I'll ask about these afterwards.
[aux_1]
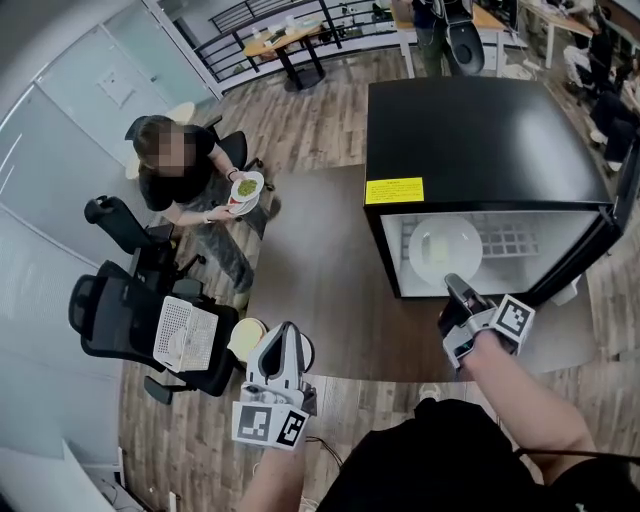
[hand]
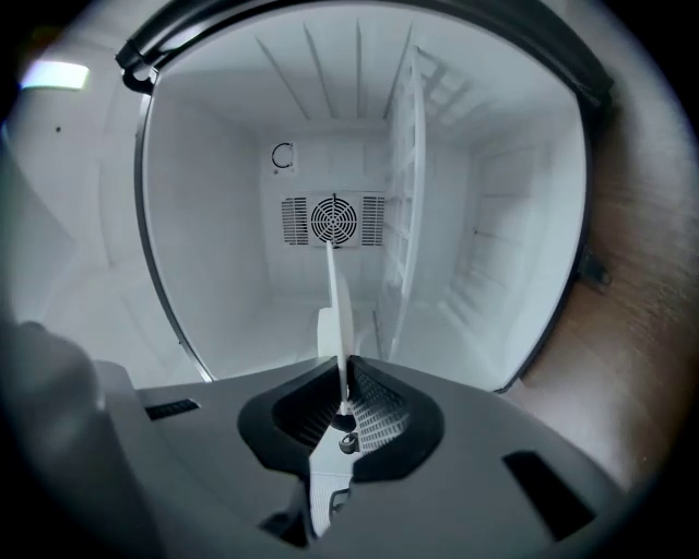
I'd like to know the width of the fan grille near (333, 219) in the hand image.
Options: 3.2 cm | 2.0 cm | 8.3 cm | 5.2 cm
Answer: 8.3 cm
